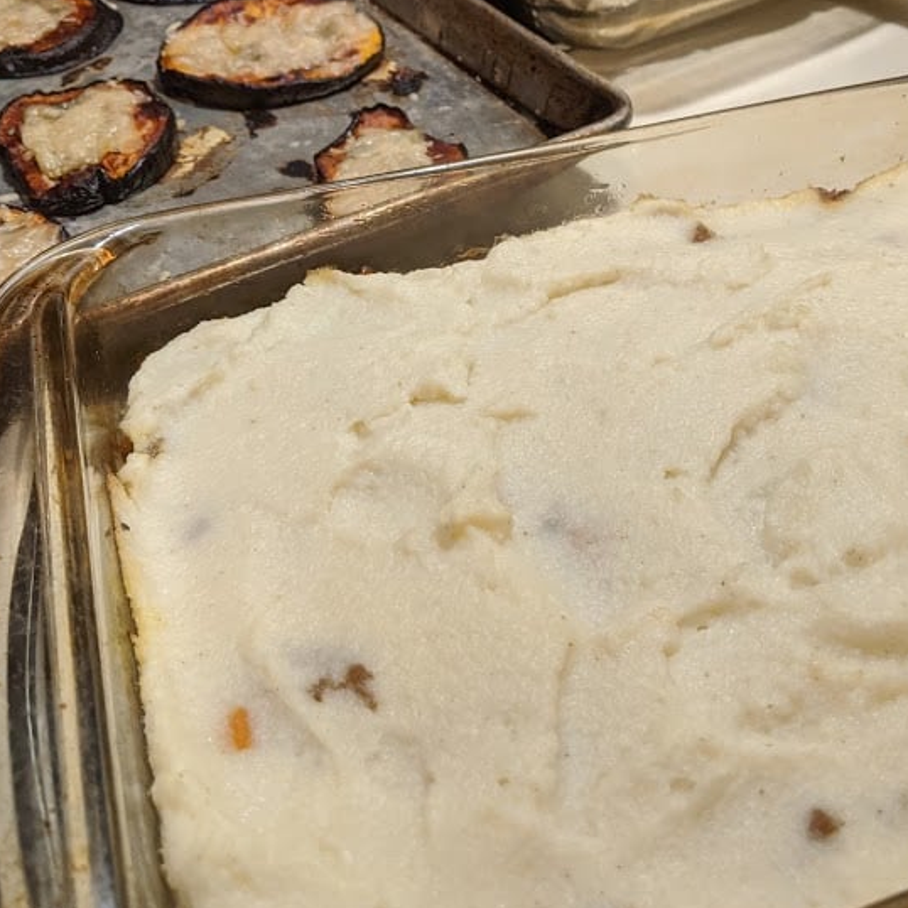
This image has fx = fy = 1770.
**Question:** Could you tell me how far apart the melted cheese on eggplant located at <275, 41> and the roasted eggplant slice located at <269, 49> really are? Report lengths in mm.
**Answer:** The straight-line distance between the melted cheese on eggplant located at <275, 41> and the roasted eggplant slice located at <269, 49> is 7mm.

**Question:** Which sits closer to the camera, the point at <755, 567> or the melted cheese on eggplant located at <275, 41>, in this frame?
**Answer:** In this photo, of the point at <755, 567> and the melted cheese on eggplant located at <275, 41>, the one closer to the camera is the point at <755, 567>.

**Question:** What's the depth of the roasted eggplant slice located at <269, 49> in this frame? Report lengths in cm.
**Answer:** In this image, the depth of the roasted eggplant slice located at <269, 49> is roughly 75.7cm.

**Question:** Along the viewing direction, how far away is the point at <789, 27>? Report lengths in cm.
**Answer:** Measured from the camera, the point at <789, 27> is 77.6cm away.

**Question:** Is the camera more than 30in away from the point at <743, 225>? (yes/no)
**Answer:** No

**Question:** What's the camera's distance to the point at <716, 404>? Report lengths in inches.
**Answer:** The range from the camera to the point at <716, 404> is 19.6in.

